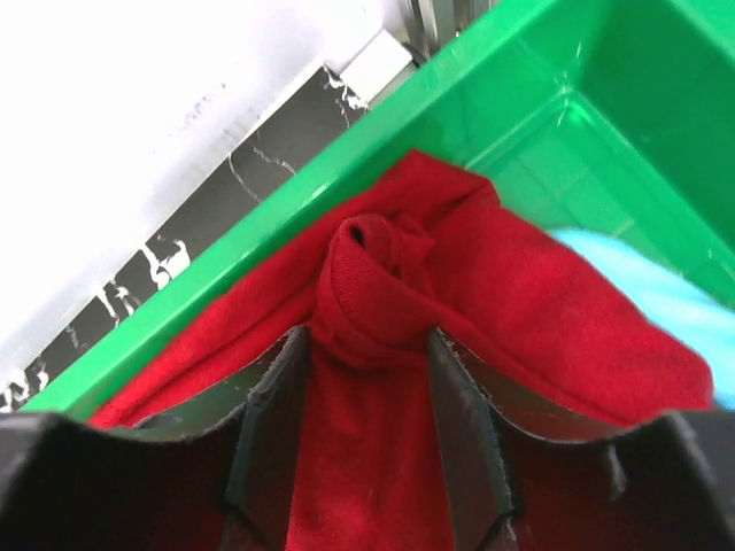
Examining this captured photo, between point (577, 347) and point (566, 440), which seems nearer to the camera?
point (566, 440)

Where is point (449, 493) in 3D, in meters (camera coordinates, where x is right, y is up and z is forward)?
(0.020, -0.054, 0.114)

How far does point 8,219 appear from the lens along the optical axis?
0.16 m

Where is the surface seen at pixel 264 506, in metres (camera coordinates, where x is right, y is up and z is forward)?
(-0.022, -0.046, 0.091)

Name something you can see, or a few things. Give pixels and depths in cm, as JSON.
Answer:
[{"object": "deep red cloth t-shirt", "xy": [517, 310], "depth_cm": 13.9}]

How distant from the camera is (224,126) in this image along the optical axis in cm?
20.0

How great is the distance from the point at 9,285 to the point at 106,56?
0.11m

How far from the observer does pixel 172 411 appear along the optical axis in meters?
0.08

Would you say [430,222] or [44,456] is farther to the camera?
[430,222]

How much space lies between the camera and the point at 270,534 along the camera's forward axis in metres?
0.10

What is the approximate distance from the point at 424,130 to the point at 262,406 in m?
0.10

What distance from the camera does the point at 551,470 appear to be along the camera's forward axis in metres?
0.05

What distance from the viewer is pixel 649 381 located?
4.94 inches

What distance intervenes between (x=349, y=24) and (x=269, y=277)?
12.4 cm

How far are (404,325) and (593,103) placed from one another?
0.379 ft

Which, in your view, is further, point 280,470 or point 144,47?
point 144,47

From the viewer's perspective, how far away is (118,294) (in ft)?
0.69

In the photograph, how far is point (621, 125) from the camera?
0.17 meters
